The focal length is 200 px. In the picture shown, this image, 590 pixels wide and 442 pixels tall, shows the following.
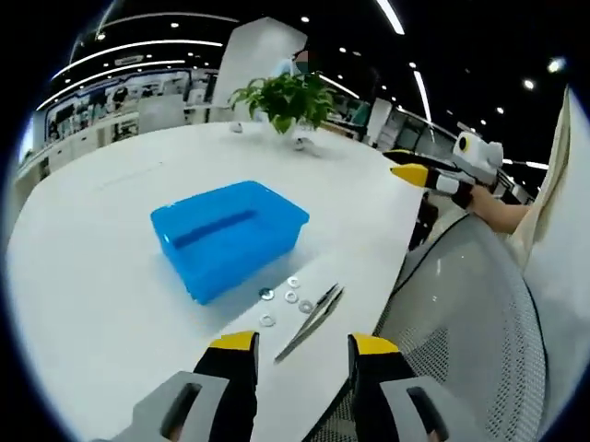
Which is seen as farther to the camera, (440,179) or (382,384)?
(440,179)

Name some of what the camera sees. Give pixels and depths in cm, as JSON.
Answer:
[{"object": "container", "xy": [229, 235], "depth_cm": 25.7}]

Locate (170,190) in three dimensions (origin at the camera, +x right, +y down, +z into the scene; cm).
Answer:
(-26.8, -9.8, 30.9)

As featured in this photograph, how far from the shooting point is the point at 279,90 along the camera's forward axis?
0.521 m

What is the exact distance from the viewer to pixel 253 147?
0.615 metres

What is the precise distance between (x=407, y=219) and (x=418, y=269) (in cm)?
22.8

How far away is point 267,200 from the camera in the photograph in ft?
0.932

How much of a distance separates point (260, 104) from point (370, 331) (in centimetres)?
73.5

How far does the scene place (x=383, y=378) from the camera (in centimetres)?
6.0

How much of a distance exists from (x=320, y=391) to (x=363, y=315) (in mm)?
108

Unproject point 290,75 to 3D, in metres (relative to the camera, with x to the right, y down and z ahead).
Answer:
(-0.055, -0.628, 0.542)

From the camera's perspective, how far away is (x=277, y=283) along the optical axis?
8.78 inches

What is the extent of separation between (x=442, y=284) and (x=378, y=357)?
22.6 cm

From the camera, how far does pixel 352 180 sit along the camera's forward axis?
1.912 feet

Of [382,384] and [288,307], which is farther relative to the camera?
[288,307]

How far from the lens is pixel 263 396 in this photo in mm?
122

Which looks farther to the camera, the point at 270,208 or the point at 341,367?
the point at 270,208

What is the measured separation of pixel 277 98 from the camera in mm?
545
